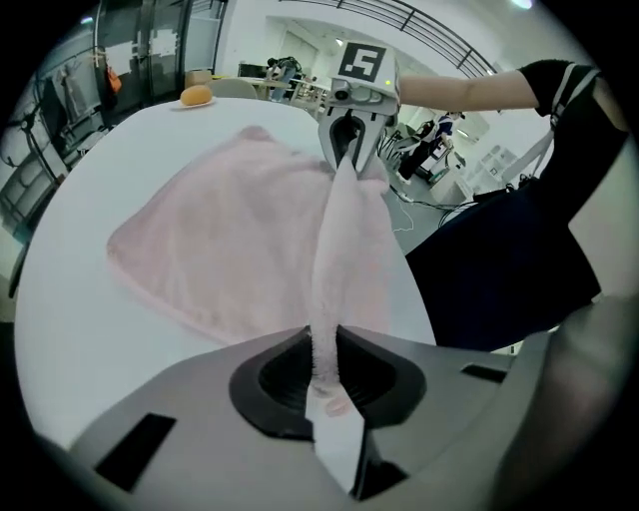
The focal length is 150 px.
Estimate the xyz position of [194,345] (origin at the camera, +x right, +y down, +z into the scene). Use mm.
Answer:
(-102, 75, 90)

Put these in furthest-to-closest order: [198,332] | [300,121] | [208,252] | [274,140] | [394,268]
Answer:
[300,121]
[274,140]
[394,268]
[208,252]
[198,332]

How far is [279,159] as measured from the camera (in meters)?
0.217

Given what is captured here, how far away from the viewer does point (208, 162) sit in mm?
175

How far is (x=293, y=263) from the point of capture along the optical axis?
155mm

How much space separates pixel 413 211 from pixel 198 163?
96.39 inches

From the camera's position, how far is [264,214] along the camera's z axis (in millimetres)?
171

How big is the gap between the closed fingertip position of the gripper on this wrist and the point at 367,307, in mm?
72

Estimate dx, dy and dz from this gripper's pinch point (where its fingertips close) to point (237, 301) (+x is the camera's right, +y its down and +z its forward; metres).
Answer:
(-0.081, -0.011, 0.010)

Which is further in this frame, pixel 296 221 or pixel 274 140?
pixel 274 140

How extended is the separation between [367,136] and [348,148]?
49mm

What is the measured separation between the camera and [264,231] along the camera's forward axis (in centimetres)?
16.1

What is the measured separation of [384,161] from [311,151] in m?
3.071

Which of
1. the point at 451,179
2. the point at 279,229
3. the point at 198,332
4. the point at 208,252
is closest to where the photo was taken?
the point at 198,332

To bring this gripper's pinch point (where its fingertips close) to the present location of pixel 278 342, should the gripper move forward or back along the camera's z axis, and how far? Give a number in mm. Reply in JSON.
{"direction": "back", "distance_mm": 31}

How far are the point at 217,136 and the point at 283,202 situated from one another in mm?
222

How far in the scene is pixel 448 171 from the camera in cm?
207.4

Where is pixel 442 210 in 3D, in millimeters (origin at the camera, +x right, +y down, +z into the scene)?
(2274, -818, 2270)

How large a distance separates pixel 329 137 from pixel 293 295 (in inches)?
8.88

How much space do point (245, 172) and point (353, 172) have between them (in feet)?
0.508

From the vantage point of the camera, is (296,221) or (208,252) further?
(296,221)

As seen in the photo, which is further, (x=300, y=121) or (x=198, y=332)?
(x=300, y=121)

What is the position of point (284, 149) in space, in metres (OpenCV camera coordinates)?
(-0.066, -0.193, 0.239)

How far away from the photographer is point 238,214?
15.8 centimetres

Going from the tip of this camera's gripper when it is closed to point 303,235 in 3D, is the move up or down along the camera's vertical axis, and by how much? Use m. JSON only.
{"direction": "up", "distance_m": 0.076}

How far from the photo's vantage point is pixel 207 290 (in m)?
0.114

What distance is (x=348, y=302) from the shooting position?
0.159m
